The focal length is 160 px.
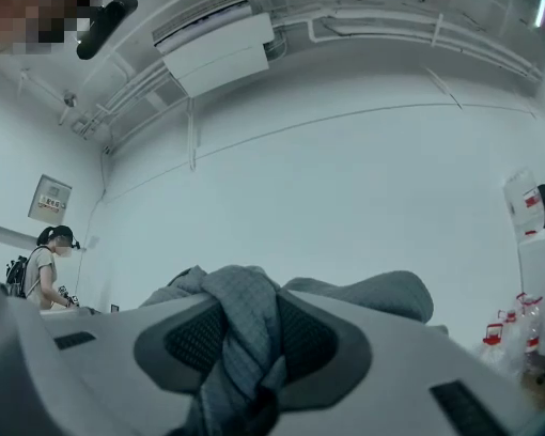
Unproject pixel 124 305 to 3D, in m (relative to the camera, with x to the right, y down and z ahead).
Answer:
(-1.389, 0.873, 1.074)

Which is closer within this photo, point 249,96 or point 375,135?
point 375,135

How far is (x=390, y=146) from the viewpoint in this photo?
0.946 meters

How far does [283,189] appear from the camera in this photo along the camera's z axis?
103.3cm

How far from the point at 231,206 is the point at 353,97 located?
1.373 m

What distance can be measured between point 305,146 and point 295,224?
56.8 centimetres

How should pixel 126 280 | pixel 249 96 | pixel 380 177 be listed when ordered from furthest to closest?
pixel 249 96
pixel 126 280
pixel 380 177

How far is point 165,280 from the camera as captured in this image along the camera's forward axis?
1.047 meters

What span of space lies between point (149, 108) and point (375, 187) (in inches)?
106.50

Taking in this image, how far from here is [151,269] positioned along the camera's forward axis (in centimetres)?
110.0

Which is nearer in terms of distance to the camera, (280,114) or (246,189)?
(246,189)

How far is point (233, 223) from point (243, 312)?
988 millimetres

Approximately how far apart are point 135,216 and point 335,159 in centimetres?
188.6

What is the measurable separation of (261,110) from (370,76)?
1.169 metres

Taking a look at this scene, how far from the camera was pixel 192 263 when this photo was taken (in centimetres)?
103.5

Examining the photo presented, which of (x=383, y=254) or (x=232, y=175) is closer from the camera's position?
(x=383, y=254)

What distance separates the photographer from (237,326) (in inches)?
3.24

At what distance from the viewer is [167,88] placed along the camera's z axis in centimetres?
142.1

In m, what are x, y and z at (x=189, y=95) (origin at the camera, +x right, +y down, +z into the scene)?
(-0.834, -1.277, 1.278)

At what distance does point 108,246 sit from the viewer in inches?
52.12

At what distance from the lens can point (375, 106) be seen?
41.49 inches

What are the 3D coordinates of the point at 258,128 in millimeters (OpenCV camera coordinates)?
(-108, -744, 1227)

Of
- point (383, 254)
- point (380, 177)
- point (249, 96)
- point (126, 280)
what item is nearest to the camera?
point (383, 254)
